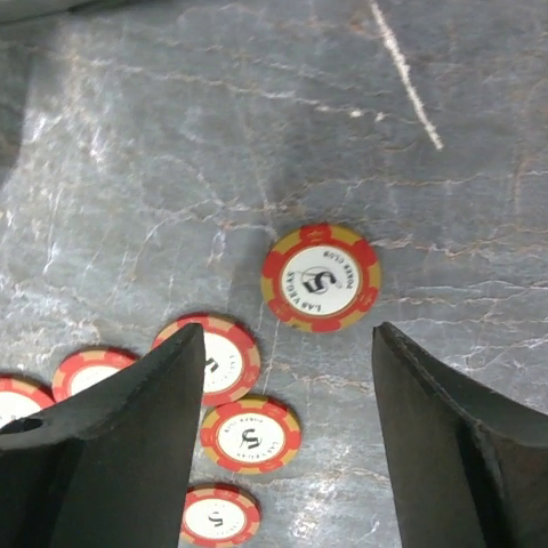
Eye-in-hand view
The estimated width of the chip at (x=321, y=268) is 0.040 m.
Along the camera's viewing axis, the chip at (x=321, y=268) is 0.164 m out.
